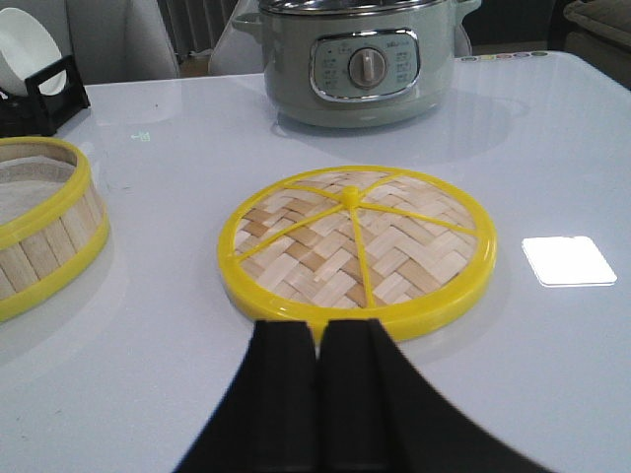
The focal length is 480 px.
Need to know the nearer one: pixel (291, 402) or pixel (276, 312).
Pixel (291, 402)
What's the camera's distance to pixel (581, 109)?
23.8 inches
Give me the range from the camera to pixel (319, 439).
3.0 inches
